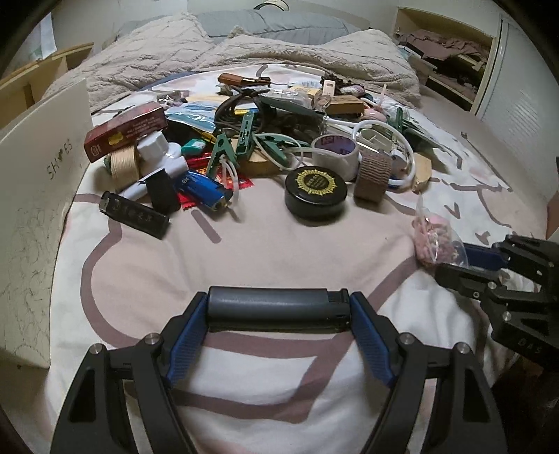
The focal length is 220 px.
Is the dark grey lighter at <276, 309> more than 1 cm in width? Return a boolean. true
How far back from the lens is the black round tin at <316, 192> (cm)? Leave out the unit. 15.1
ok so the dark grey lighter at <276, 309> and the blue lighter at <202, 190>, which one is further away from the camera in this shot blue lighter
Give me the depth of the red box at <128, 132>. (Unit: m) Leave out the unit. 0.147
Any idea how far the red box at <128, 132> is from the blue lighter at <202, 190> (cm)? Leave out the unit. 10.4
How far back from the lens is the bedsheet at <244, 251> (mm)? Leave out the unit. 137
